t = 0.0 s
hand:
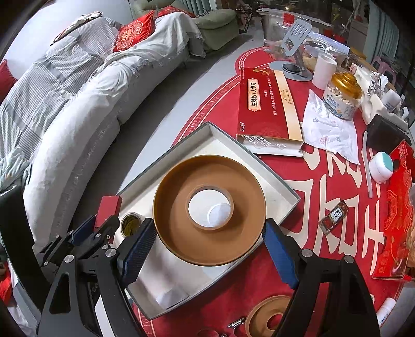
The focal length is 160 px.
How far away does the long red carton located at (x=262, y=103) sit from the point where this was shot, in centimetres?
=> around 29.9 cm
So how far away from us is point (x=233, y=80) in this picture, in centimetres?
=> around 38.7 cm
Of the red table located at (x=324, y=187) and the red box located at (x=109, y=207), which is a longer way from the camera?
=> the red table
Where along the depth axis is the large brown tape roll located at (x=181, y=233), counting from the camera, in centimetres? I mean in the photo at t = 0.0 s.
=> around 11.4 cm
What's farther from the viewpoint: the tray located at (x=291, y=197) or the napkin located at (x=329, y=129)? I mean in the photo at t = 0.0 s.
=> the napkin
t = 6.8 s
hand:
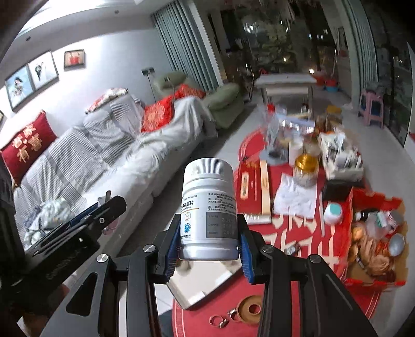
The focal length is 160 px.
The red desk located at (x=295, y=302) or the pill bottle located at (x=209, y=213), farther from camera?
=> the red desk
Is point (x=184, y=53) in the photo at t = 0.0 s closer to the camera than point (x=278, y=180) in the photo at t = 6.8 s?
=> no
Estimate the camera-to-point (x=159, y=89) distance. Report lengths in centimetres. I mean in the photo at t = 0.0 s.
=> around 115.6 cm
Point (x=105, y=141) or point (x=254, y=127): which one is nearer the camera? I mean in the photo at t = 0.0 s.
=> point (x=254, y=127)
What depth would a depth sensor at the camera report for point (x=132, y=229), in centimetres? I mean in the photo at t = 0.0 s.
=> around 22.9 cm
